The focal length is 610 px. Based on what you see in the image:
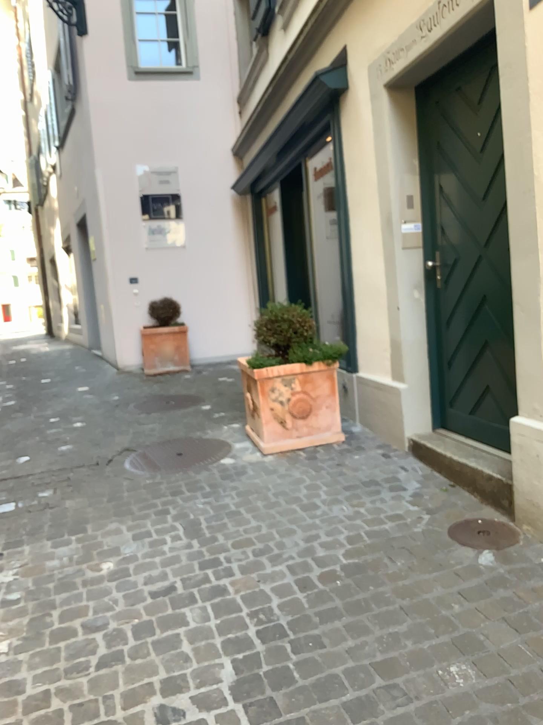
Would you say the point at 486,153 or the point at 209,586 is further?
the point at 486,153

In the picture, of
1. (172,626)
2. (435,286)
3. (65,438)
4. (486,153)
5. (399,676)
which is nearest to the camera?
(399,676)

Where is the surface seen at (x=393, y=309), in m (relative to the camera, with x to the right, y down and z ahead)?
(0.72, -0.31, 3.63)

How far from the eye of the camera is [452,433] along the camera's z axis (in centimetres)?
359

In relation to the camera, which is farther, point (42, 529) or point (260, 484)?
point (260, 484)

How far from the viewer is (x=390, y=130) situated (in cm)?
357

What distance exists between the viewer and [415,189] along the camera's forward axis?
3553mm

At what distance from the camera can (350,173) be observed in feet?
13.2

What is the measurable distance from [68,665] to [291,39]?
14.5ft

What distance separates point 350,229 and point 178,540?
2.42 meters

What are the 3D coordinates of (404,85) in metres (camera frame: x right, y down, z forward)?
(0.75, -1.55, 3.45)

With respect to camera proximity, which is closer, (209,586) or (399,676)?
(399,676)

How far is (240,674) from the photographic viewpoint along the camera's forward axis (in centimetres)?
191

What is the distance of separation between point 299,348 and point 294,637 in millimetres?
2135

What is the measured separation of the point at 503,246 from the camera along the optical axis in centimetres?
283

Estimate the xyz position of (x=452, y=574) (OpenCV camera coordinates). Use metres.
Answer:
(0.69, 0.82, 2.32)

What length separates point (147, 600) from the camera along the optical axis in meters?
2.33

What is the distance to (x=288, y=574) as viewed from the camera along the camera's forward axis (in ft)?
7.95

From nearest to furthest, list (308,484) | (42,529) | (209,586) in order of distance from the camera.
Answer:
(209,586) → (42,529) → (308,484)

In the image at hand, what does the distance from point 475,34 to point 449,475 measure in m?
2.13

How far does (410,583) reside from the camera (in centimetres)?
229

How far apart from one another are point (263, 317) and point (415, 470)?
1403 mm

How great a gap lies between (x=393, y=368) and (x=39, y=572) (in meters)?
2.21
